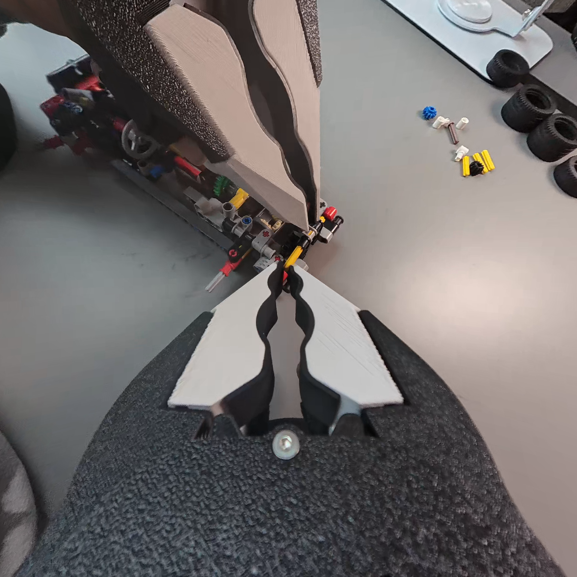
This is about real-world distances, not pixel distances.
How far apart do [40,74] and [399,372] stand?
349 mm

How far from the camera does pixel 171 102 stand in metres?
0.079

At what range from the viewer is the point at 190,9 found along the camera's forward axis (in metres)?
0.076

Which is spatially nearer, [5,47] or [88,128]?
[88,128]

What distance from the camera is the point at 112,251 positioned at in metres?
0.173

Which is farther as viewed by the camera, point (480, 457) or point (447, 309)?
point (447, 309)

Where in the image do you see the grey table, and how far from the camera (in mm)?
(421,281), 200 mm

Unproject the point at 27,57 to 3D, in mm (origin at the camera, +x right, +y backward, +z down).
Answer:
(-227, -211, -201)

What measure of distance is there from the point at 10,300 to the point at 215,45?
19.1cm

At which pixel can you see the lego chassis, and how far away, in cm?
(218, 206), 16.5 cm

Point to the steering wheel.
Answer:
[137,145]

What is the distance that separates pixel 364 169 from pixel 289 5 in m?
0.150

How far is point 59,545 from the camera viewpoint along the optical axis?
0.136ft

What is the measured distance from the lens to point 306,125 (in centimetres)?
11.4

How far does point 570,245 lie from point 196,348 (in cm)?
34.3

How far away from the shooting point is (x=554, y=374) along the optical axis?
19.1 centimetres

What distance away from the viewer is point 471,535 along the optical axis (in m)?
0.040

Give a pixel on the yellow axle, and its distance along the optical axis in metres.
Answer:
[296,249], 0.157 metres

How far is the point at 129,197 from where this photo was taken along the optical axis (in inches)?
7.34

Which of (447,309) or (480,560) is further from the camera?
(447,309)

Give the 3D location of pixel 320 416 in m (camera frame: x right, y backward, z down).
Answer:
(0.010, -0.075, 0.040)
